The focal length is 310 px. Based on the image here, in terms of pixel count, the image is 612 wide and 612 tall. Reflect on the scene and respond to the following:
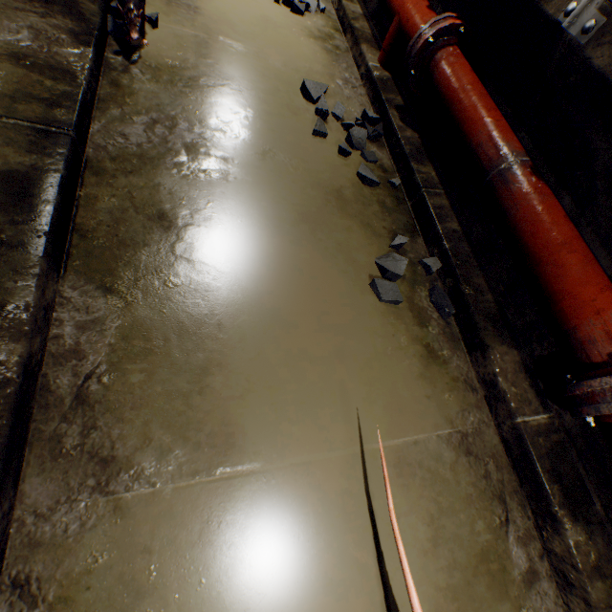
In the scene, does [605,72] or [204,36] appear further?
[204,36]

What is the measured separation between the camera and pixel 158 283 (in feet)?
3.75

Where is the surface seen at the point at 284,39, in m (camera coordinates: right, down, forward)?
(-0.16, -1.98, 2.27)

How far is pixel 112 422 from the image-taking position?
0.91m

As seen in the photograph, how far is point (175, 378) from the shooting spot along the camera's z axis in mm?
1017

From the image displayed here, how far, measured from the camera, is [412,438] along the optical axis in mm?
1187

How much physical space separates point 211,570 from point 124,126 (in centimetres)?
177

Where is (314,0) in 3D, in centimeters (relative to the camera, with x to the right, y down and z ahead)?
(7, -263, 263)

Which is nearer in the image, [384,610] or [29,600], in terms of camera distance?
[29,600]

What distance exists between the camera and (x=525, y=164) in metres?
1.34

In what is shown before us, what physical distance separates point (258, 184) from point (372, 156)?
0.81m

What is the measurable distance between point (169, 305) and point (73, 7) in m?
1.62

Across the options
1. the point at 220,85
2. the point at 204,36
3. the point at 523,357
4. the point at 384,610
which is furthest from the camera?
the point at 204,36

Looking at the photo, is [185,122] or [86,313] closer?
[86,313]

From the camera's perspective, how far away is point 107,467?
2.82 feet

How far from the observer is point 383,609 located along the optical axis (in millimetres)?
915

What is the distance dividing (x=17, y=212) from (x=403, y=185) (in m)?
1.84

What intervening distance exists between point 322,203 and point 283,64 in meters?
1.25

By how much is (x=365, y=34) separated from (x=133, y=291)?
2755 millimetres

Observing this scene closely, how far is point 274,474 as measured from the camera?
983mm

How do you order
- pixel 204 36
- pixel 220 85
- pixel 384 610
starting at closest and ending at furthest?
1. pixel 384 610
2. pixel 220 85
3. pixel 204 36

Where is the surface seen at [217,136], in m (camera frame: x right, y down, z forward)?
(-0.46, -0.88, 1.59)

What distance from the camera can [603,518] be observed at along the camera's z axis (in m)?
1.13
